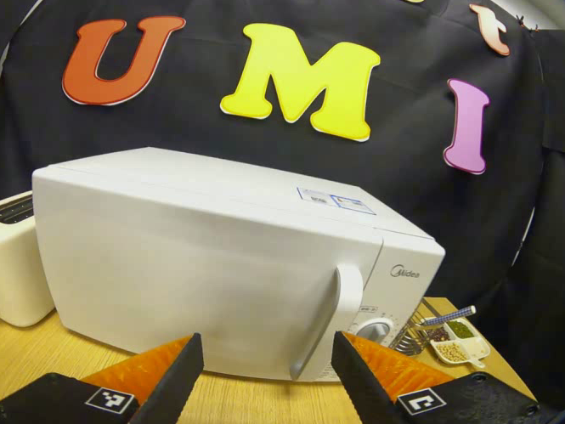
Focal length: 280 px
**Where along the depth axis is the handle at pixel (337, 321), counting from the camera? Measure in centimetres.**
20.2

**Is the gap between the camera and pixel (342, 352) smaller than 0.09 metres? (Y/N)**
N.

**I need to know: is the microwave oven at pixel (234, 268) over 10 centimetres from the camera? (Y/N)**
Y.

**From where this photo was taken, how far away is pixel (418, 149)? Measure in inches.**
22.9

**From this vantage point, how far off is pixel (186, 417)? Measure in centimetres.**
19.0

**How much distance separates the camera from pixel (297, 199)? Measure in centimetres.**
26.8

